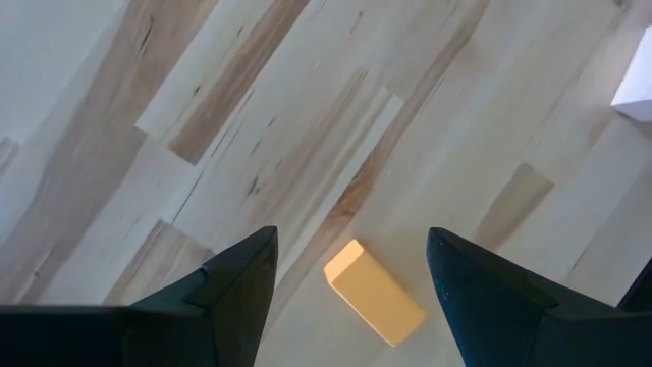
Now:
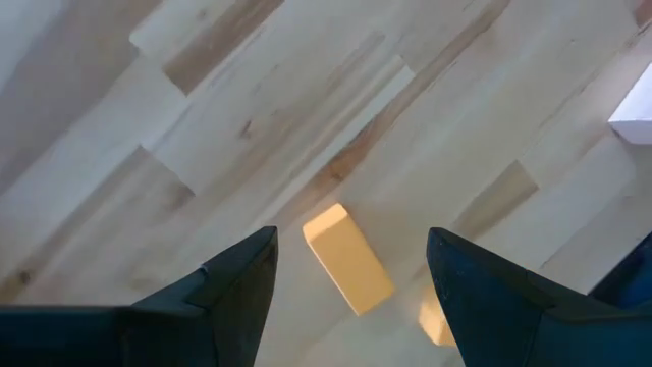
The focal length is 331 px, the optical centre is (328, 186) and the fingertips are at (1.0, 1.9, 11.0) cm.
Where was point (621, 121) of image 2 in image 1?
[626, 103]
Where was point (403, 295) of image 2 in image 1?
[435, 319]
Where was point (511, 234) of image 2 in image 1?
[532, 239]
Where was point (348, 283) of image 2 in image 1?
[377, 318]
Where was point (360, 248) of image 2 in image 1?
[381, 281]
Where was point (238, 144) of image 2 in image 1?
[249, 200]
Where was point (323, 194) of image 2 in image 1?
[337, 232]
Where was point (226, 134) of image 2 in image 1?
[236, 193]
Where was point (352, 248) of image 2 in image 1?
[375, 283]
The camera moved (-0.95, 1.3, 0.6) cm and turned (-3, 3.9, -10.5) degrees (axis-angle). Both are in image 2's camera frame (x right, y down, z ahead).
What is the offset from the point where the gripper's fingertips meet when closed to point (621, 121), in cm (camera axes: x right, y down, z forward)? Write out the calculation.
Same point in image 1: (626, 103)
Lens distortion: small
Without the rotation = (626, 103) rotated by (3, -3.9, 10.5) degrees = (601, 141)
Parallax in x = 601 - 621 = -20 px
Pixels from centre = 601 - 328 = 273 px
Depth = (focal length * move right - pixels from centre * move ahead) / parallax = (331 * (-0.95) - 273 * 0.6) / (-20) = (-314.45 - 163.8) / (-20) = -478.25 / (-20) = 23.9 cm
Right of the camera: about 21.5 cm
Down from the camera: about -4.7 cm
Offset = (right, down, depth) - fingertips = (21.5, -4.7, 23.9) - (1.0, 1.9, 11.0) = (20.5, -6.6, 12.9) cm
Between the fingers? no
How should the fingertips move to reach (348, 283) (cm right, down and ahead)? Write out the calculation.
Same point in image 1: (377, 318)
Lens distortion: small
Without the rotation = (377, 318) rotated by (3, -3.9, 10.5) degrees = (331, 302)
Parallax in y = 302 - 283 = 19 px
Pixels from centre = 302 - 186 = 116 px
Depth = (focal length * move down - pixels from centre * move ahead) / parallax = (331 * 1.3 - 116 * 0.6) / 19 = (430.3 - 69.6) / 19 = 360.7 / 19 = 19.0 cm
Right of the camera = (x - centre x) * depth / focal length = (348 - 328) * 19.0 / 331 = 1.1 cm
Down from the camera = (y - centre y) * depth / focal length = (283 - 186) * 19.0 / 331 = 5.6 cm
Offset = (right, down, depth) - fingertips = (1.1, 5.6, 19.0) - (1.0, 1.9, 11.0) = (0.1, 3.7, 8.0) cm
Between the fingers? no
